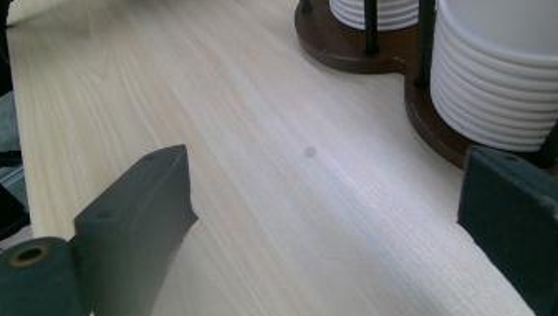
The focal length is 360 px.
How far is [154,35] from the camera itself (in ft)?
0.956

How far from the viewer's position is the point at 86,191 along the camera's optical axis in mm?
215

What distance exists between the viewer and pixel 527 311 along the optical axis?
0.127 meters

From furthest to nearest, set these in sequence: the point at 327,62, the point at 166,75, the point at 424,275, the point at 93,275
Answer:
the point at 166,75 → the point at 327,62 → the point at 424,275 → the point at 93,275

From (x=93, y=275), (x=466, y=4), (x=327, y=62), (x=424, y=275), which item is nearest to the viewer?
(x=93, y=275)

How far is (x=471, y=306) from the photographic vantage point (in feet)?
0.437

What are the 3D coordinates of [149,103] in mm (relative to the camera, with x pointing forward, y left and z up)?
(245, 87, 37)

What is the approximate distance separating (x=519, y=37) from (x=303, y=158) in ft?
0.356

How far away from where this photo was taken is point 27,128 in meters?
0.263

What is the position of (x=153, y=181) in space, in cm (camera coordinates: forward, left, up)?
(8.0, 2.8, -0.5)

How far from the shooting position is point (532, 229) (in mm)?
70

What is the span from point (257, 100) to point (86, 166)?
0.114 meters

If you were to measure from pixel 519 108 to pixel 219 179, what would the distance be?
141 millimetres

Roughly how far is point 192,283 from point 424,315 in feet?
0.327

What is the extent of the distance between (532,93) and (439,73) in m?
0.040

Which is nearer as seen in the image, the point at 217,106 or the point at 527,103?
the point at 527,103

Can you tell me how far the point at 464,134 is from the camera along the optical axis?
15.7 centimetres

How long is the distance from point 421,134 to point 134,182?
0.456 ft

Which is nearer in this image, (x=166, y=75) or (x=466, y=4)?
(x=466, y=4)

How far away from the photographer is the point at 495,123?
5.50 inches

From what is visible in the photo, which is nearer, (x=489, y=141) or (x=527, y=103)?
(x=527, y=103)

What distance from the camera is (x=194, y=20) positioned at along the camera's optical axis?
0.948ft

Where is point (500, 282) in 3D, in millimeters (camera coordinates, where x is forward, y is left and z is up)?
(134, -84, -47)
